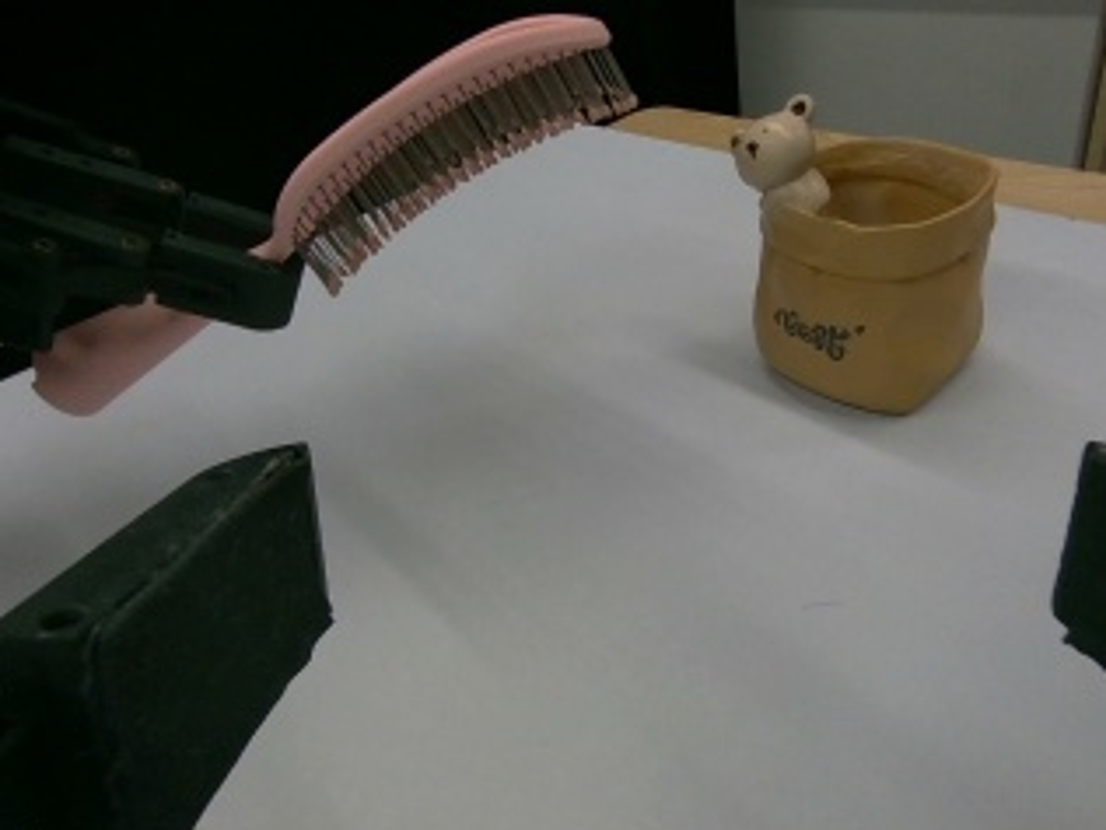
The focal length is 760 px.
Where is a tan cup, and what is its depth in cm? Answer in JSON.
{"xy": [869, 309], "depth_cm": 25.3}
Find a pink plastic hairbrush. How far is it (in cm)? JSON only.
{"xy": [530, 82], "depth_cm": 22.0}
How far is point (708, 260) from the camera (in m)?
0.398
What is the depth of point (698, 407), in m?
0.307
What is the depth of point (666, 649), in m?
0.224
